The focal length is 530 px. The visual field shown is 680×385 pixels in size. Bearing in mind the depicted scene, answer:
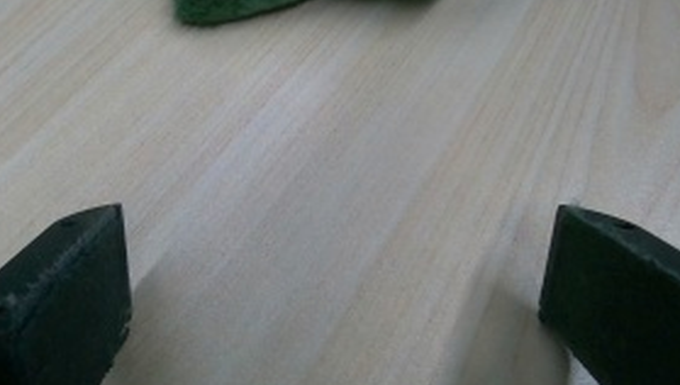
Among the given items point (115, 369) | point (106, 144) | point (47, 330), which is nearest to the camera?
point (47, 330)

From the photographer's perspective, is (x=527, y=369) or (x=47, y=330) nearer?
(x=47, y=330)

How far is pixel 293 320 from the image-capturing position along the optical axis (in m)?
0.102

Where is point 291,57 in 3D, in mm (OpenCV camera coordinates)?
(-13, -34, 134)

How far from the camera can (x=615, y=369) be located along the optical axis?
8.0 cm

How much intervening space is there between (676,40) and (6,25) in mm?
176

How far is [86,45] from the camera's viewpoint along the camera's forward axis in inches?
5.16

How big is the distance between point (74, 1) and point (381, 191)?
9.9 centimetres

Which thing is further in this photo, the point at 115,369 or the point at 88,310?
the point at 115,369

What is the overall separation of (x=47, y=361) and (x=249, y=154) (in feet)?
0.225

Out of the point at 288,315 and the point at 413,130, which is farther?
the point at 413,130

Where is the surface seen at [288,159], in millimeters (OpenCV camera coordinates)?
(-12, -7, 119)

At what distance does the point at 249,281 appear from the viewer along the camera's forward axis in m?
0.105

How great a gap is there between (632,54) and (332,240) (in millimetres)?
94

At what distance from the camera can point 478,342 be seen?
10.3 centimetres

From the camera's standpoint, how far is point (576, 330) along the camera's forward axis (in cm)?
8.7

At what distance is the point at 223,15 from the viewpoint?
136mm

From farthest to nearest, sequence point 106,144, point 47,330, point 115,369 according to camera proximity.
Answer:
point 106,144
point 115,369
point 47,330

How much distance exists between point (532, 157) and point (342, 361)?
6.4 centimetres

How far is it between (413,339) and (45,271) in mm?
67

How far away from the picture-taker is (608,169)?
125 millimetres

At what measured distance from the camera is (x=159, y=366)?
0.095m

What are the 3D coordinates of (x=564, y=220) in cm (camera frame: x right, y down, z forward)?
(3.6, 0.5, 8.8)
